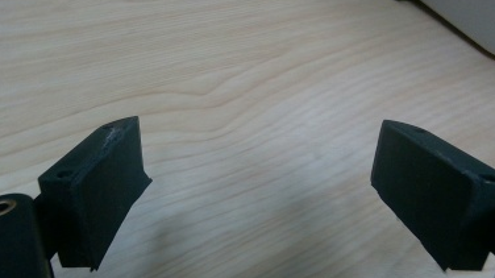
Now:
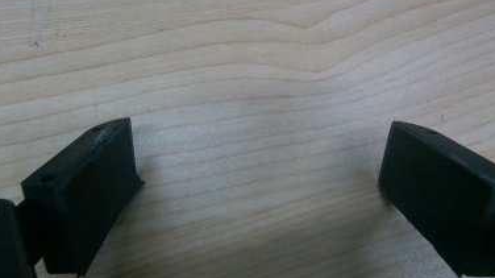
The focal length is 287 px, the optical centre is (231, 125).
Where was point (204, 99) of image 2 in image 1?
hidden
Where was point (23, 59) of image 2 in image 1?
out of view
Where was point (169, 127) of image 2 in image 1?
hidden
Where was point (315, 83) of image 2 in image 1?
[211, 141]
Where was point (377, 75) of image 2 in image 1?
[263, 127]
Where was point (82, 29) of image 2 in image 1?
[1, 120]
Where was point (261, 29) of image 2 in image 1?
[165, 101]
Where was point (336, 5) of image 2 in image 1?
[228, 73]
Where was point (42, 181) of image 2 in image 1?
on the gripper
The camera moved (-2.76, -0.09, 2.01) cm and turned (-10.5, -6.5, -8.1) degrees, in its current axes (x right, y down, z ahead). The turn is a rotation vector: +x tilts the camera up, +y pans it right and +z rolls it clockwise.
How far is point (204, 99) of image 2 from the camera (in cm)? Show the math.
Match in image 1: hidden, so can't triangulate
Depth ~ 11.4 cm
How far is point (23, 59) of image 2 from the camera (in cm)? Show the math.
Match in image 1: out of view, so can't triangulate
Depth ~ 12.3 cm
